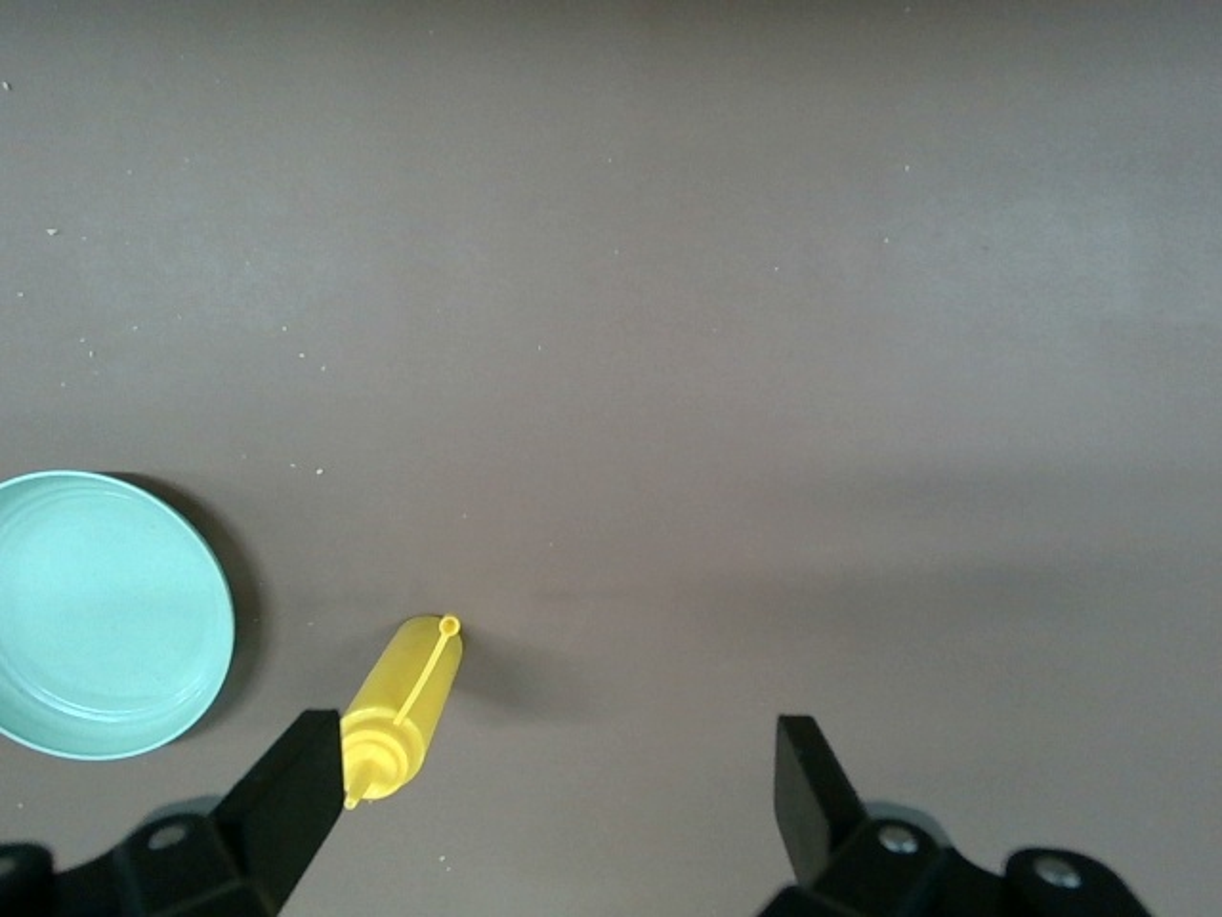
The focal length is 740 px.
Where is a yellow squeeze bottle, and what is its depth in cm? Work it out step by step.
Position in the image: (388, 725)
Opposite edges: (356, 696), (435, 725)
Size in the image = sqrt((435 - 356)^2 + (725 - 696)^2) = 84 px
Real size ≈ 4.4 cm
Distance from the camera = focal length * real size / size in the image = 740 * 4.4 / 84 = 38.8 cm
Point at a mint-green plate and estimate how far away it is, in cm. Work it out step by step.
Position in the image: (117, 610)
Opposite edges: (117, 480), (117, 757)
Size in the image = 757 - 480 = 277 px
Real size ≈ 19.1 cm
Distance from the camera = focal length * real size / size in the image = 740 * 19.1 / 277 = 51.0 cm
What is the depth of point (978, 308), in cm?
48.1
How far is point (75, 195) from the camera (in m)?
0.465
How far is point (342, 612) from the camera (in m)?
0.508
